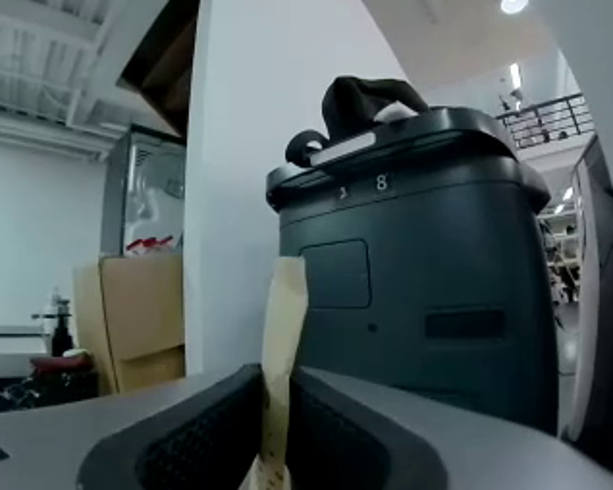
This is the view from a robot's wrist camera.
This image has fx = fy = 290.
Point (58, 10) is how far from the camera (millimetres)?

1164 millimetres

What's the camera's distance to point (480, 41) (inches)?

162.6 inches

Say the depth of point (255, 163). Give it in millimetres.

867 millimetres

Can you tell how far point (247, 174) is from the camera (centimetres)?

83.8 centimetres

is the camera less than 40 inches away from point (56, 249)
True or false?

False

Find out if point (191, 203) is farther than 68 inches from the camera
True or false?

False

